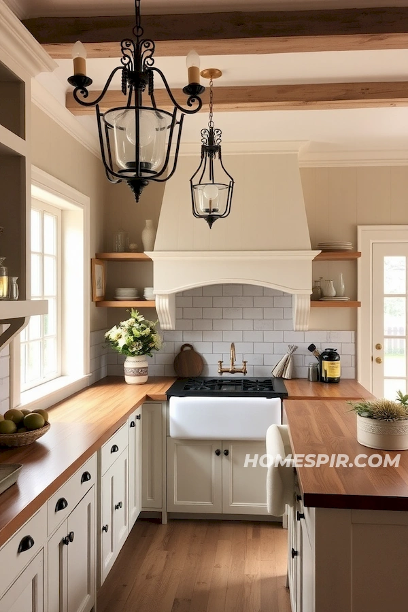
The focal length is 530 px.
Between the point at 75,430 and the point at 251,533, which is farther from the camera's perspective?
the point at 251,533

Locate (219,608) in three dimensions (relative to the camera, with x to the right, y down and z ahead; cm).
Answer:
(8, 157, 276)

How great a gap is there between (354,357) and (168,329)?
159cm

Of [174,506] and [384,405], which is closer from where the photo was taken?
[384,405]

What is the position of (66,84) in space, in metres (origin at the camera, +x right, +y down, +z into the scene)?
(-0.83, -1.33, 3.20)

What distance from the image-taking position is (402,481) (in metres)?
1.76

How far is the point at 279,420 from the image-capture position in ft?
12.2

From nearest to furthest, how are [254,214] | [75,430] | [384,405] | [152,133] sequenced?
[152,133], [384,405], [75,430], [254,214]

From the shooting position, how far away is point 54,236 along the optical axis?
388 centimetres

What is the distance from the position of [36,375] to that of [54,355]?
365mm

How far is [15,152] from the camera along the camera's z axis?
215 cm

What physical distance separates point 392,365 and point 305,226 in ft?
4.78

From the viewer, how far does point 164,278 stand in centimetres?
420

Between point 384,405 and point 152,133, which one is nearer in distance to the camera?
point 152,133

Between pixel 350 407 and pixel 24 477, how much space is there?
1786 mm

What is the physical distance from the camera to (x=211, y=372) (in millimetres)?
4566

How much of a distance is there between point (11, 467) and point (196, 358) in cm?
261

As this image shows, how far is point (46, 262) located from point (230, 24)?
205cm

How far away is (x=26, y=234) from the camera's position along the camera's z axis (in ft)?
7.30

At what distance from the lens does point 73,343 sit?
13.1ft

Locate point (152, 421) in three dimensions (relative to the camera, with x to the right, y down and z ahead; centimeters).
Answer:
(-37, 83, 384)

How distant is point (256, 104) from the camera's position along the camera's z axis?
323 centimetres

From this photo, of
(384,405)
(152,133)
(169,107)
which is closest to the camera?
(152,133)
